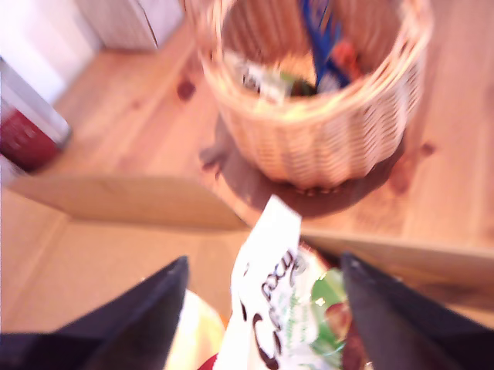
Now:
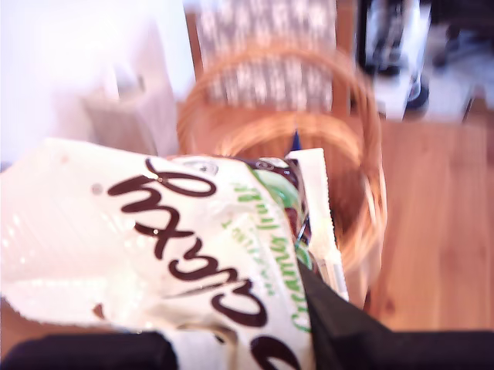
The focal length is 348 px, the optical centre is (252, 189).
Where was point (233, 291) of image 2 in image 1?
moved
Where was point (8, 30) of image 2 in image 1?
out of view
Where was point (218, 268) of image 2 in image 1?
moved
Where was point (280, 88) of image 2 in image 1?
out of view
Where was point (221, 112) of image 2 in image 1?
out of view
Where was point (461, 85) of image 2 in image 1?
out of view
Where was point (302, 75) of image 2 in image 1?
out of view
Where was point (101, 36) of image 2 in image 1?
out of view
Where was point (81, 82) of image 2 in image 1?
out of view
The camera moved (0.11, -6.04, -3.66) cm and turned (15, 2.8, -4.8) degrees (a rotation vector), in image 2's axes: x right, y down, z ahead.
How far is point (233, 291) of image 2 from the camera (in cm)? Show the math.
Same point in image 1: it moved, so can't triangulate
Estimated depth: about 8.8 cm
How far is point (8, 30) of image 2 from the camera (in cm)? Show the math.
Same point in image 1: out of view, so can't triangulate
Estimated depth: about 47.6 cm
